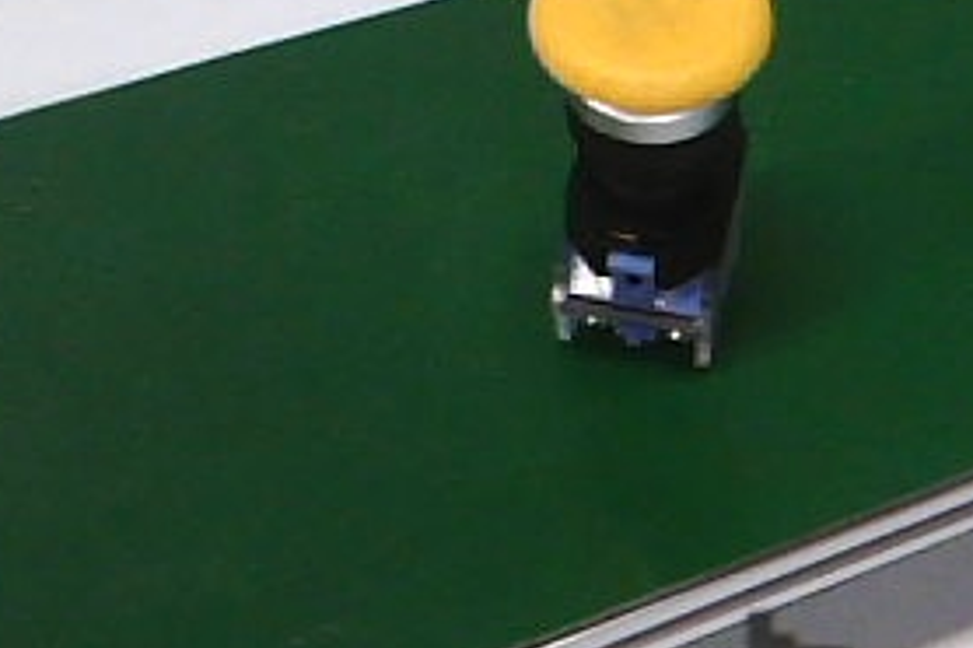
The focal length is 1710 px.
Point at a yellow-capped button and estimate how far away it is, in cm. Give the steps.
Pixel: (649, 22)
Opposite edges: (530, 21), (771, 21)
Size in the image = 771 - 530 = 241 px
True size ≈ 3.6 cm
Depth = focal length * true size / size in the image = 1710 * 3.6 / 241 = 25.5 cm
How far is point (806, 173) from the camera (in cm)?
34.3
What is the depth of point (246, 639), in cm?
28.4
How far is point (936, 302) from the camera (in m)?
0.327
